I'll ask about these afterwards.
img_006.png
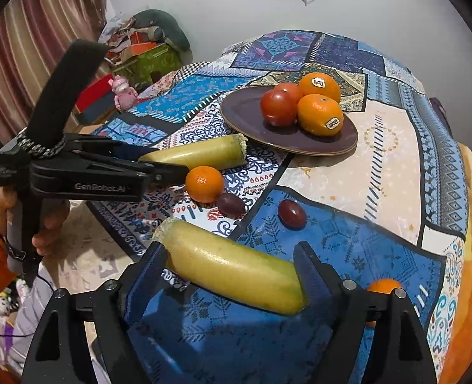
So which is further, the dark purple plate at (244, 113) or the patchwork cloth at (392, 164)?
The dark purple plate is deeper.
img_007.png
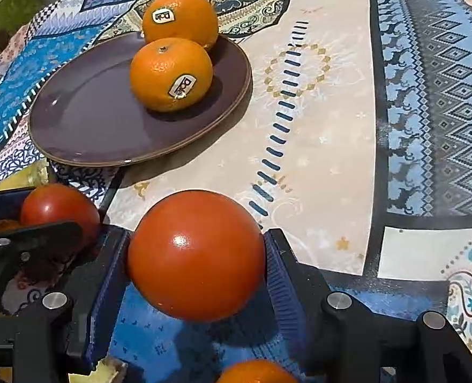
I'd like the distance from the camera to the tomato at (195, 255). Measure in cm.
9.9 cm from the camera.
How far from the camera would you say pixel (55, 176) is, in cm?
About 21.6 cm from the camera.
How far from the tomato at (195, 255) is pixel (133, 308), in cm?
It comes to 9.0 cm.
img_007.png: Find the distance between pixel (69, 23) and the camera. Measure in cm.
Somewhere near 45.7 cm.
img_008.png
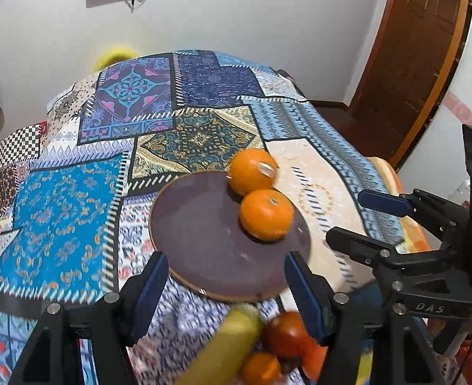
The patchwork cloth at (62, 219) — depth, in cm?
About 22.0 cm from the camera.
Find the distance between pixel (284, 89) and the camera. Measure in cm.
Pixel (284, 89) sits about 52.1 cm away.
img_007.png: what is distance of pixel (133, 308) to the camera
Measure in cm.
About 16.5 cm.
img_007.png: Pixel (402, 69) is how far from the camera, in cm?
18.3 cm, roughly.
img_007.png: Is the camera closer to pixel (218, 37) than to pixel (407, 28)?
no
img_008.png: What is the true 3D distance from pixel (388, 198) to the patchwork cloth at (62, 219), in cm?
Somewhere around 38.1 cm.
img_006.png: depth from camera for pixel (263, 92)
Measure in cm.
It's about 29.5 cm away.
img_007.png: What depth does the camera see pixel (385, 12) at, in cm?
Around 21.8 cm.
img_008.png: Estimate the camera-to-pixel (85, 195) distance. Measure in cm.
About 26.1 cm.
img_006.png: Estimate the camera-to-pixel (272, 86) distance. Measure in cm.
Somewhere near 30.8 cm.
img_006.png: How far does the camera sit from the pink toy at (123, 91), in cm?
Its depth is about 77.7 cm.
